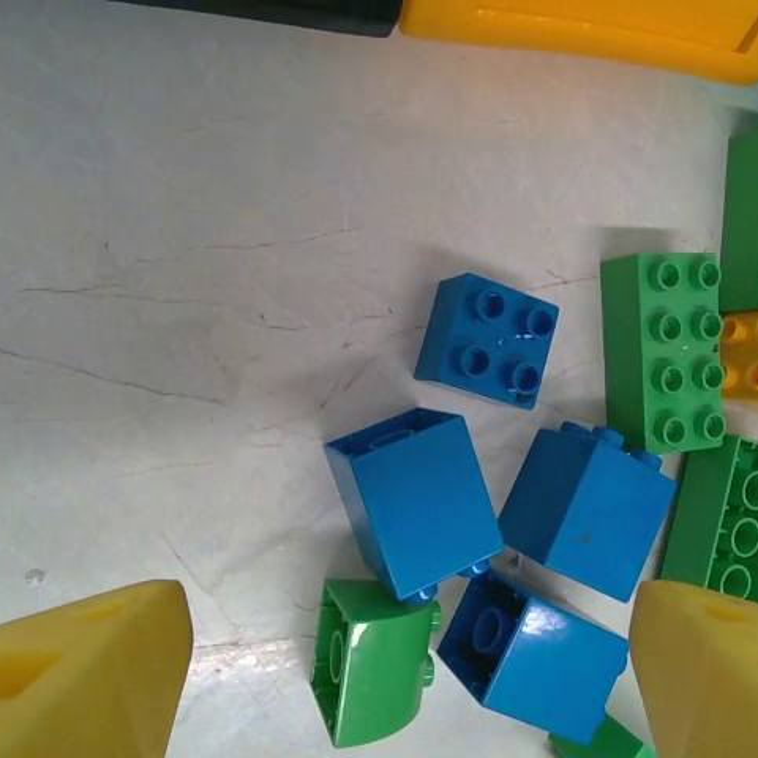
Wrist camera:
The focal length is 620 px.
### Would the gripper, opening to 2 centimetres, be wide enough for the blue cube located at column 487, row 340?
nope

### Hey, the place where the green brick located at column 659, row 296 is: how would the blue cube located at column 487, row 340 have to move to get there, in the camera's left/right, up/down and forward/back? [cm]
5.6 to the right, 1.5 up and 1.9 forward

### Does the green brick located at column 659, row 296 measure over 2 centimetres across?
yep

